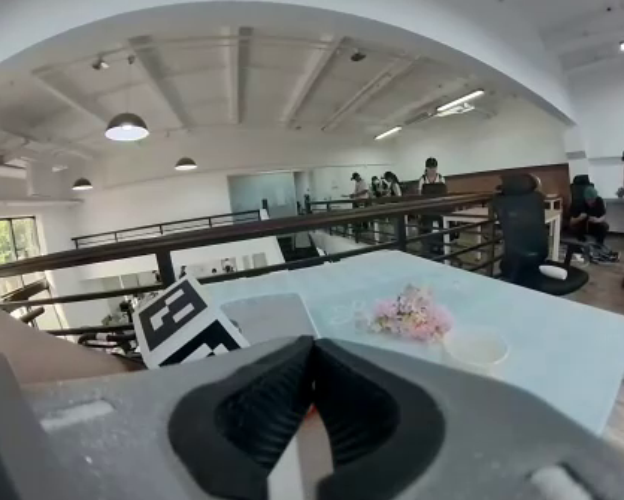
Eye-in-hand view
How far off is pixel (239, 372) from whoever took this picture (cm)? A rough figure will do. ~7 cm
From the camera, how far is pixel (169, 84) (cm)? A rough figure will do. ~300 cm
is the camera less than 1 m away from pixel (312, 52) No
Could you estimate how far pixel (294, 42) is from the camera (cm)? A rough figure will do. ~230 cm
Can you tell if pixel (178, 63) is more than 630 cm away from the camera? No
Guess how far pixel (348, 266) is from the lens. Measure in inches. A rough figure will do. ~40 in
